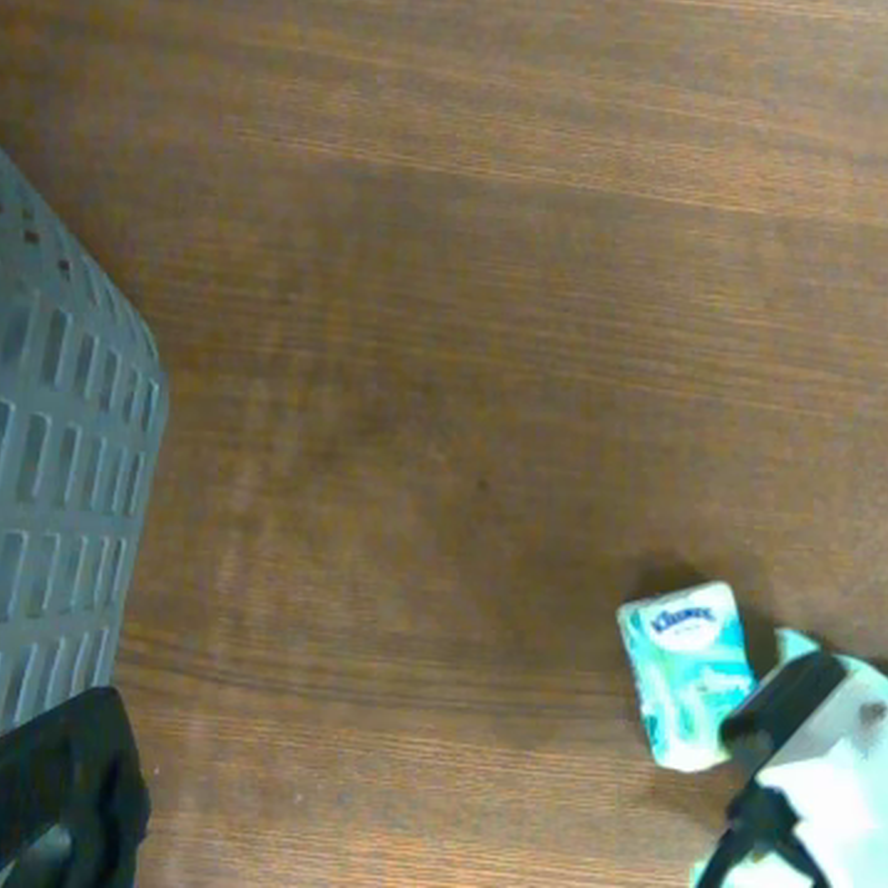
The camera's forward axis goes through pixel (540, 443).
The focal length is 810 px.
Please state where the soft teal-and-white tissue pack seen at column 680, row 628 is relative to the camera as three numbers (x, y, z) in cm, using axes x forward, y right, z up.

[36.1, 6.3, -8.3]

